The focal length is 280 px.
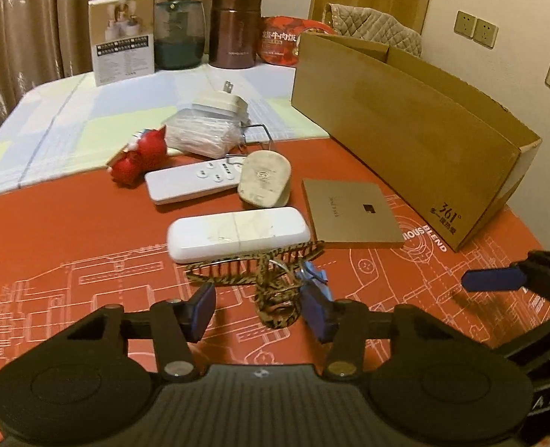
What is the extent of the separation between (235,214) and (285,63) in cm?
52.6

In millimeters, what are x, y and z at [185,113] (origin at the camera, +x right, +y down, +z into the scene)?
(-108, -133, 309)

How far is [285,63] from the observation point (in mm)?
590

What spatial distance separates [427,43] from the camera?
2.518 ft

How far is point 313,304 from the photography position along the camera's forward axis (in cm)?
12.2

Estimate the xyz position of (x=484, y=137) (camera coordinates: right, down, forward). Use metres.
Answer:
(0.180, -0.072, 0.180)

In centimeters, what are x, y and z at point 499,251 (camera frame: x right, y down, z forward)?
(27.4, 3.5, 25.7)

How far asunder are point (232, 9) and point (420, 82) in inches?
17.36

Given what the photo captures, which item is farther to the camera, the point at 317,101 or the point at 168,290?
the point at 317,101

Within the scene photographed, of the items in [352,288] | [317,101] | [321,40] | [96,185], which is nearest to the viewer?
[352,288]

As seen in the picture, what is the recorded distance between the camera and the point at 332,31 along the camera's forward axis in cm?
54.3

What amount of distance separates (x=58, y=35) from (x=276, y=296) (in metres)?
1.496

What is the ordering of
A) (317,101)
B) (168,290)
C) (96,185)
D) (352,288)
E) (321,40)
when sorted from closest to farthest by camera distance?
(168,290)
(352,288)
(96,185)
(321,40)
(317,101)

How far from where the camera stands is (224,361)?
0.513 feet

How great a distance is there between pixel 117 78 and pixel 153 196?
1.324 feet

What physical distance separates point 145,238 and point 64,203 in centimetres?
11.0

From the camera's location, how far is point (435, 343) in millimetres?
64

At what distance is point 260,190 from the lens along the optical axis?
0.780 feet

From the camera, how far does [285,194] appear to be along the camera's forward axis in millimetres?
245

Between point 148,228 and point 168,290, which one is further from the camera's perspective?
point 148,228

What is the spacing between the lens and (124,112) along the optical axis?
35.9cm

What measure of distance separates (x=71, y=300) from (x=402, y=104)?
34.5 centimetres

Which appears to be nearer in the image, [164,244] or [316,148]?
[164,244]
